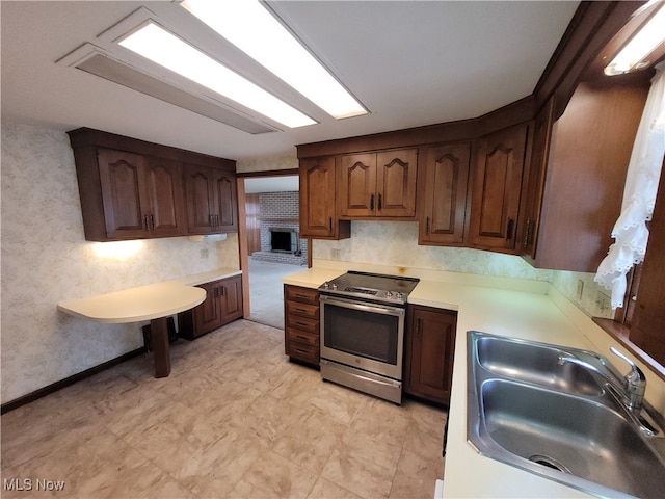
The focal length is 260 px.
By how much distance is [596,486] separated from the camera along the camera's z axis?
677 millimetres

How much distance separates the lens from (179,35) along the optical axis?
1.03 m

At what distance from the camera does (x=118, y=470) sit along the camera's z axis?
167 cm

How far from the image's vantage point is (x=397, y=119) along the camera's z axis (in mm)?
1981

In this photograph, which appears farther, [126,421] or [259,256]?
[259,256]

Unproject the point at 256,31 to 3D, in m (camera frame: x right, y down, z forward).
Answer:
(-0.30, -0.85, 1.02)

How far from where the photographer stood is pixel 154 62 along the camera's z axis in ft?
4.01

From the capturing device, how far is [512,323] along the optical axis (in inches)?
64.6

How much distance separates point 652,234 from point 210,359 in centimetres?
339

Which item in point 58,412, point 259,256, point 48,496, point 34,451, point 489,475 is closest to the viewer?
point 489,475

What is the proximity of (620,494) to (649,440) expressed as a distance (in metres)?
0.35

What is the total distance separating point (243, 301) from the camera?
3973 mm

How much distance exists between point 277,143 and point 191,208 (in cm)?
132

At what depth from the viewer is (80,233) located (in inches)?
98.0

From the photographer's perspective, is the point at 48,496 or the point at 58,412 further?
the point at 58,412

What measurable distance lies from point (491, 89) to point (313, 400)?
2.61 metres

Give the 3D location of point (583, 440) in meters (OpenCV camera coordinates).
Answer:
(1.00, 0.76, 1.04)

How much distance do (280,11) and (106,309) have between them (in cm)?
266

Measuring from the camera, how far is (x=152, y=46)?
3.68 ft

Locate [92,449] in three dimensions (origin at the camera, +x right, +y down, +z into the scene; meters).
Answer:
(-1.66, 1.39, 1.82)

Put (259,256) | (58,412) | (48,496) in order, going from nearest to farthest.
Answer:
(48,496)
(58,412)
(259,256)

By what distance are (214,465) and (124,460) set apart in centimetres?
62

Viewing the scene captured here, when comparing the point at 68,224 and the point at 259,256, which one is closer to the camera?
the point at 68,224
